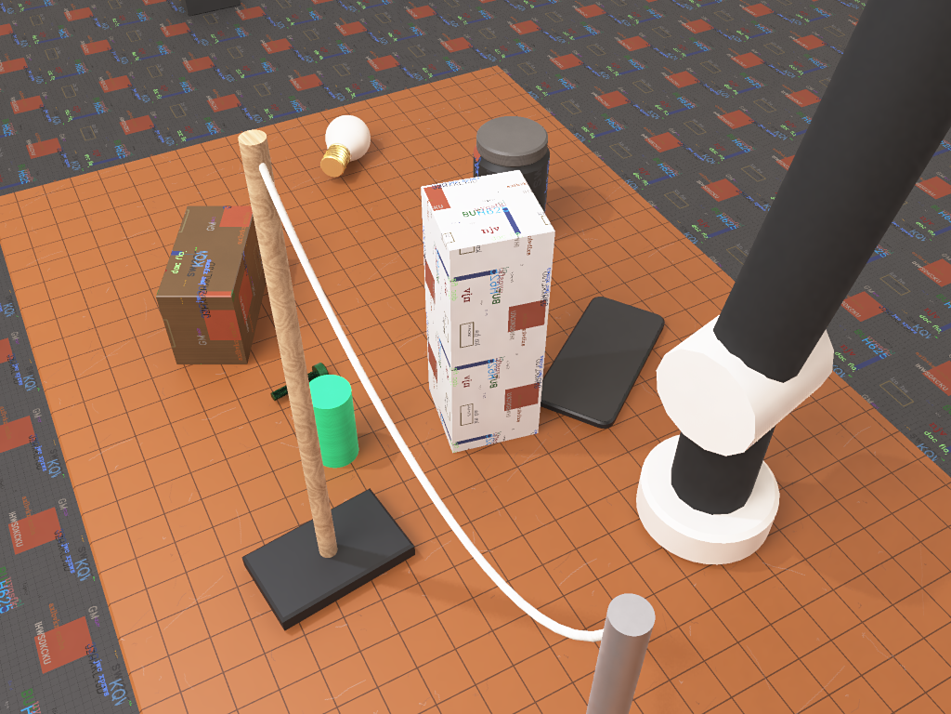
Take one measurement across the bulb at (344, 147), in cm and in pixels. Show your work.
Actual span ≈ 4.3 cm
Edge pixels: (327, 130), (356, 159)
Span in the image = √((356 − 327)² + (159 − 130)²) = 41 px
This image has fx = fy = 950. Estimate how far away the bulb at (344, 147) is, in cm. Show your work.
Distance from the camera = focal length × actual span ÷ span in the image = 950 × 4.3 ÷ 41 = 99.6 cm
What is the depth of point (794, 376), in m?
0.57
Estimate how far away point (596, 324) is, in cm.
84.3
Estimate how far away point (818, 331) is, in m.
0.54
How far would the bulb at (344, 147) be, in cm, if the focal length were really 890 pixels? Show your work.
Distance from the camera = focal length × actual span ÷ span in the image = 890 × 4.3 ÷ 41 = 93.3 cm
